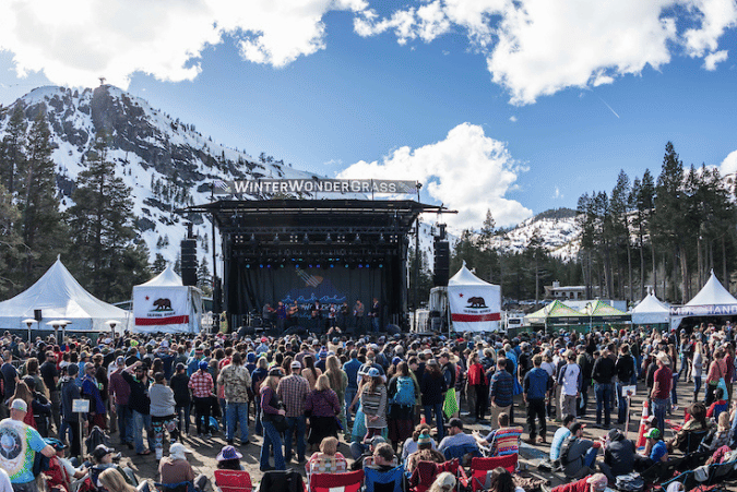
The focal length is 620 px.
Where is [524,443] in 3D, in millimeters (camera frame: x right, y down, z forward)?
(2347, 2998, 9379)

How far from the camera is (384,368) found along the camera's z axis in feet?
34.9

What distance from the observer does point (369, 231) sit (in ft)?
80.4

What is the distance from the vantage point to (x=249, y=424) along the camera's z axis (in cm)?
1071

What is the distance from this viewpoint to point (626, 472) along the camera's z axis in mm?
7131

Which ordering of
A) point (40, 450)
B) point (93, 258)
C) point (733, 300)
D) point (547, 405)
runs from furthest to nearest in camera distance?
point (93, 258)
point (733, 300)
point (547, 405)
point (40, 450)

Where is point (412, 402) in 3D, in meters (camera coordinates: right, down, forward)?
(0.57, 2.08, 8.17)

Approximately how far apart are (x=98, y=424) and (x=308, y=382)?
3392mm

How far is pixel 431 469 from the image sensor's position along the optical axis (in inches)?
234

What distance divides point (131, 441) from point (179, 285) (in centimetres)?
1476

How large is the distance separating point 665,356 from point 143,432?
7.96 m

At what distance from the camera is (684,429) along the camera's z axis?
25.9 ft

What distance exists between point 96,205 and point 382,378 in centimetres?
3742

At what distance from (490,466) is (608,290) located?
192ft

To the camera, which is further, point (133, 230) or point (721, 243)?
point (721, 243)

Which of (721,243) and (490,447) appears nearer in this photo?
(490,447)

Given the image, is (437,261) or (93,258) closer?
(437,261)

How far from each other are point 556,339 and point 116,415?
1299 cm

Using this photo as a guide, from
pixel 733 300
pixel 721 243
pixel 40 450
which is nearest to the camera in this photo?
pixel 40 450

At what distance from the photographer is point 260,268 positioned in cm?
2817

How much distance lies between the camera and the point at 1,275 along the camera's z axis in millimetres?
35015

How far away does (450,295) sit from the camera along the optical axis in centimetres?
2406

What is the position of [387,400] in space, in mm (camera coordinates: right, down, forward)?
(238, 2072, 8162)
